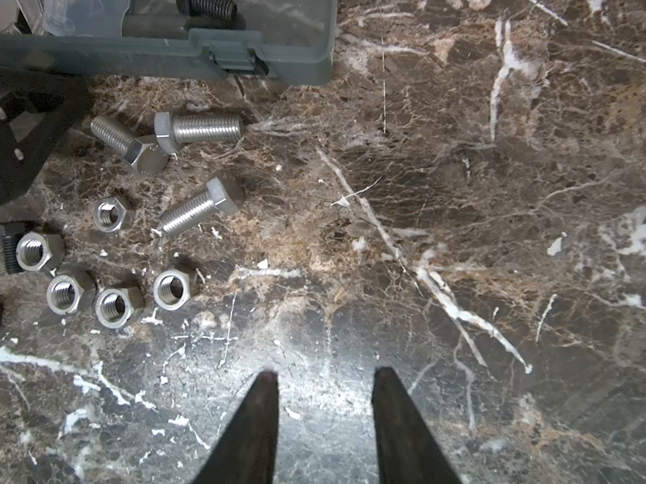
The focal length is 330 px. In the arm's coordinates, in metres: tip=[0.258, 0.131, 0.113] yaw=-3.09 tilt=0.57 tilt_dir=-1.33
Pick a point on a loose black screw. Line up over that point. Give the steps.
Loose black screw: at (9, 248)
Going straight down, the gripper lands at: (347, 309)
Error right in the image ~ -0.221 m
Error up in the image ~ 0.033 m
Image right, in the arm's axes = (cos(yaw), sin(yaw)) = (cos(-3.09), sin(-3.09)) = (-0.999, -0.052)
Image up, in the arm's axes = (-sin(yaw), cos(yaw)) = (0.052, -0.999)
Move = error right * image right + error up * image up = -0.221 * (-0.999, -0.052) + 0.033 * (0.052, -0.999) = (0.222, -0.021) m
New position = tip + move = (0.258, 0.131) + (0.222, -0.021) = (0.480, 0.110) m
Length of the move = sqrt(0.222**2 + (-0.021)**2) = 0.223 m
Lined up before the move (within 0.02 m)? 0.223 >= 0.02, so no
